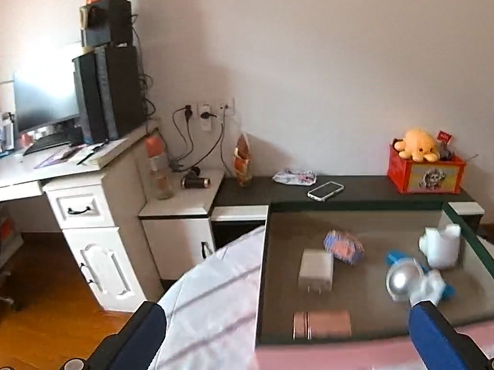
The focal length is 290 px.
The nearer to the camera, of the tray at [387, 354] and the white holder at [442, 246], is the tray.
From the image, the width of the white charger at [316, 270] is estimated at 0.039 m.
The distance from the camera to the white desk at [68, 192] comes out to 0.816 m.
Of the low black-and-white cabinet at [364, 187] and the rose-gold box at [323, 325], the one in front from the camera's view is the rose-gold box.
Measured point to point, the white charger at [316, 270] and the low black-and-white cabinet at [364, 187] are 1.008 m apart.
